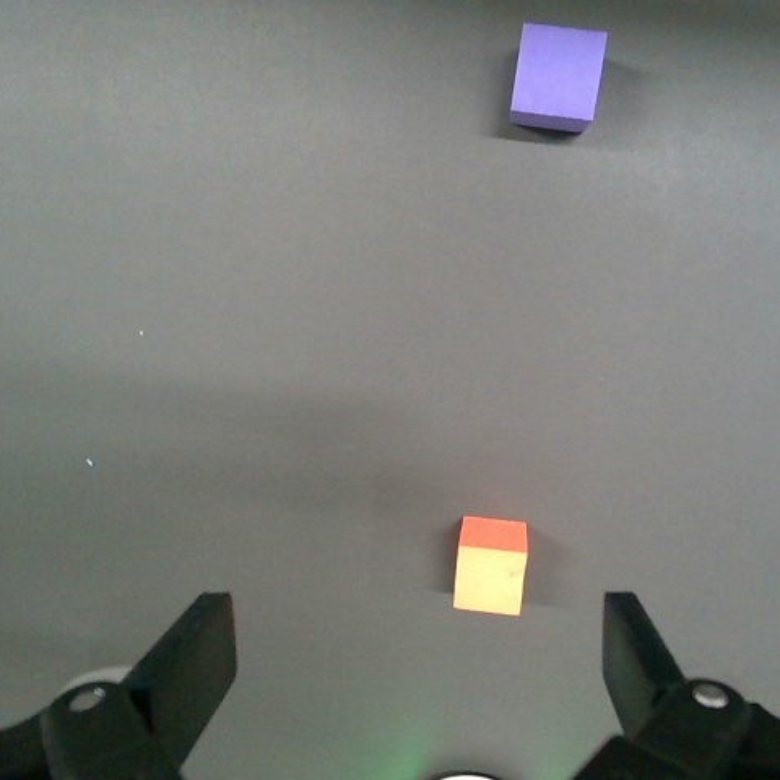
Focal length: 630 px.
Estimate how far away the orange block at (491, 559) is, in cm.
56.2
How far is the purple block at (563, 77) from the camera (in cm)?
46.1
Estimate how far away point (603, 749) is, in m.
0.086
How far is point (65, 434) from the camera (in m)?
0.624
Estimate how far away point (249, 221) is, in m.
0.559
